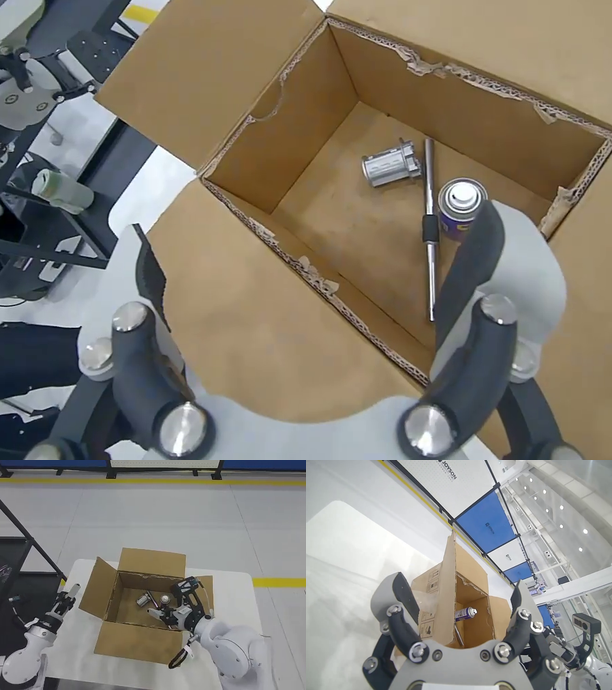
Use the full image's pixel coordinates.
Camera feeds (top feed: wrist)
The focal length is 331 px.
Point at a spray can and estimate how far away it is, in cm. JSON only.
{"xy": [460, 209], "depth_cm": 32.0}
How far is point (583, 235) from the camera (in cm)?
21.6
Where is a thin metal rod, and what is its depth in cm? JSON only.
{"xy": [429, 212], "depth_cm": 40.6}
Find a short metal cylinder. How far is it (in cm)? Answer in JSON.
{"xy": [386, 167], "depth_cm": 41.6}
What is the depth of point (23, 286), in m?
1.092
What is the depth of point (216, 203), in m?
0.335
